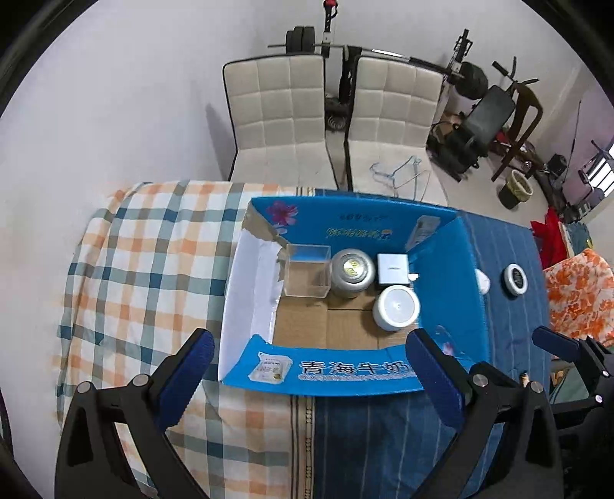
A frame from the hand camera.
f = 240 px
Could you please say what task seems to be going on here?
Small items seem to be getting placed into or taken out of an open box with a gripper.
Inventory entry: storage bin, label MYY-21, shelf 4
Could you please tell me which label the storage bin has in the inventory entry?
The label is MYY-21.
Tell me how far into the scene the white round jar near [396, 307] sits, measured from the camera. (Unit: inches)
13.4 inches
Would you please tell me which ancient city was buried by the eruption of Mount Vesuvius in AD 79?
Pompeii was buried by the eruption of Mount Vesuvius in AD 79.
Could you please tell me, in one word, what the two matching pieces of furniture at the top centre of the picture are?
Chairs
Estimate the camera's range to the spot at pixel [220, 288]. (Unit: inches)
15.6 inches
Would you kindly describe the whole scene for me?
A cloth-covered surface, part plaid and part dark striped fabric, holds an open box with several small containers inside. Two pale padded seats stand behind it, with exercise equipment further back. Dark gripper fingers reach in from the bottom and right edges.
